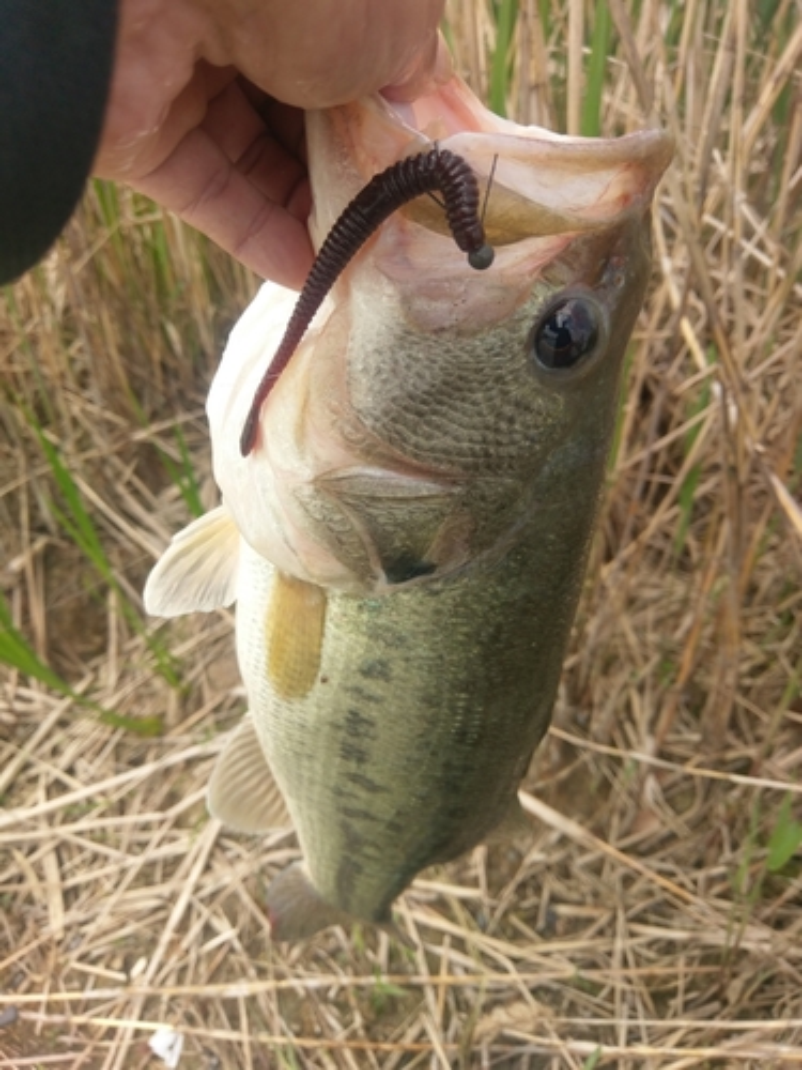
Operator: In the actual world, the point at column 597, row 172 is how far from the largemouth bass at column 415, row 497? Give it in centimetres. Digits only.
Robot: 11.0
Operator: If you measured straight from the brown plastic worm lure at column 358, row 234 to the point at column 351, row 354 with a ruler, what would you get? Give it in centimetres. Digits only.
Robot: 4.6
Operator: How far away does the brown plastic worm lure at column 358, row 234 sit from the point where this was shot? Give it in centimetres. Digits only.
Robot: 39.2
Operator: Give me the range from the camera to the largemouth bass at column 415, row 497. Give it in centimetres. Digits only.
Robot: 44.6
Operator: how far away is the point at column 465, row 309 from the camera in this shot
Give it in centimetres. Digits only.
Robot: 41.8
Operator: In the actual world, the point at column 465, row 309 is how far from the point at column 394, row 679? Give it in centimetres. Digits only.
Robot: 14.0
Operator: Please determine whether the point at column 394, row 679 is closer to the camera than the point at column 351, row 354.
Robot: No
